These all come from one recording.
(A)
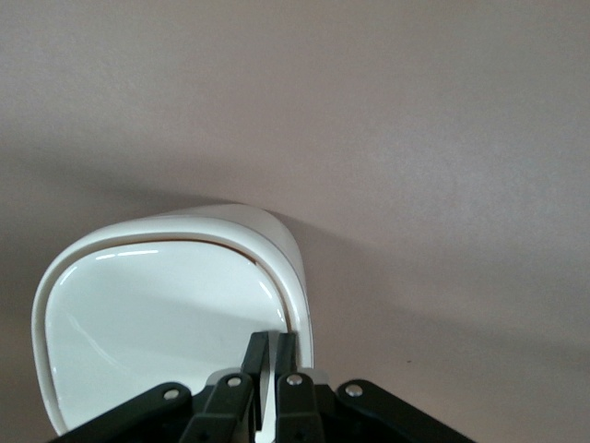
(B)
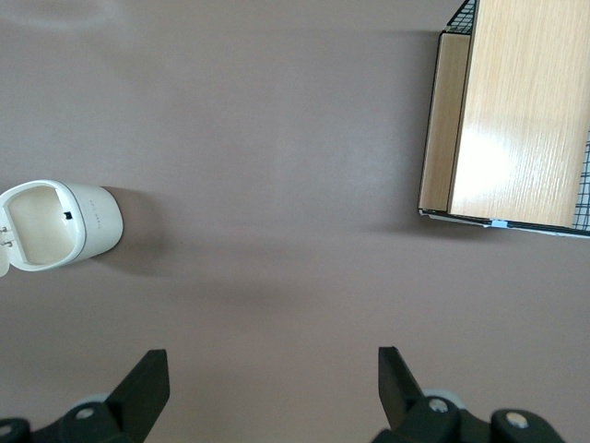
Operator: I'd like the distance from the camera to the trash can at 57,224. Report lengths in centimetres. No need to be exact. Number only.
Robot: 58
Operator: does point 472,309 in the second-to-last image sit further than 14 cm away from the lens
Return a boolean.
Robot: true
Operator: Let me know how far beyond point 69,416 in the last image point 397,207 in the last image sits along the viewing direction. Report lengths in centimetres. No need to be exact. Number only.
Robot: 52
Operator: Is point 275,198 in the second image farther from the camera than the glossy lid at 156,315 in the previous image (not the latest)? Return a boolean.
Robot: true
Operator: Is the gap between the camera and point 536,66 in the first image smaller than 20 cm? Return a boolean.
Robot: false
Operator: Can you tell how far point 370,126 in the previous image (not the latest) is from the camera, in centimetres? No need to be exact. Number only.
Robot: 28
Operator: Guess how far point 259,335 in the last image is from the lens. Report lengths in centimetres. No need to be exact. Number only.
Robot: 65
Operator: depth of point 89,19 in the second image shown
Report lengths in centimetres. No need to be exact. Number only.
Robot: 62
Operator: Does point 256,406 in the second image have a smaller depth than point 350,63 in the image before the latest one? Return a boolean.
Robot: false
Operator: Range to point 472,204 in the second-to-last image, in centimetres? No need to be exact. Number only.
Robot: 28
